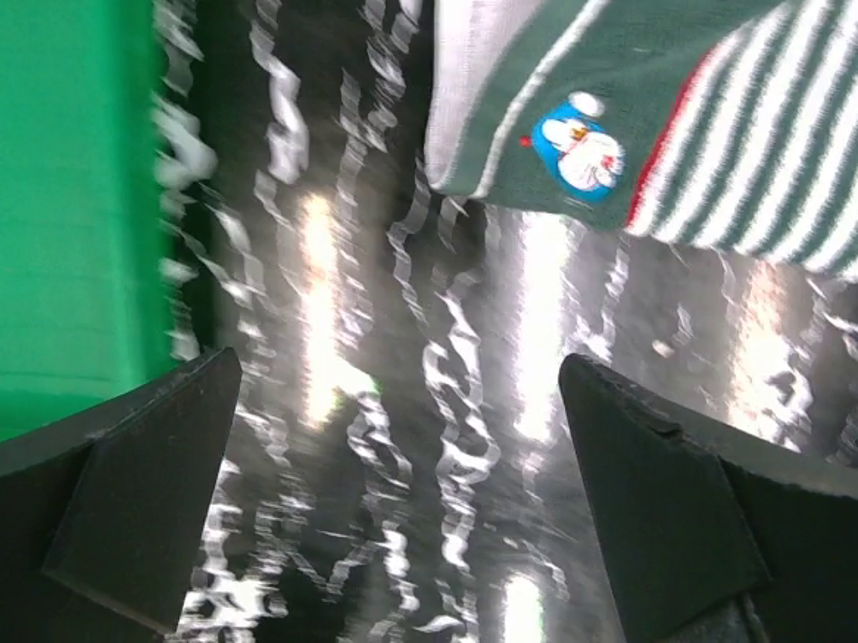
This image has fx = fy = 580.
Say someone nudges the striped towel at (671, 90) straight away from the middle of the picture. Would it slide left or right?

right

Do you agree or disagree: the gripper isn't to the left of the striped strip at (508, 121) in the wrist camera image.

disagree

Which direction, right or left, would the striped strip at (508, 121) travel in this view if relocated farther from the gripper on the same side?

right

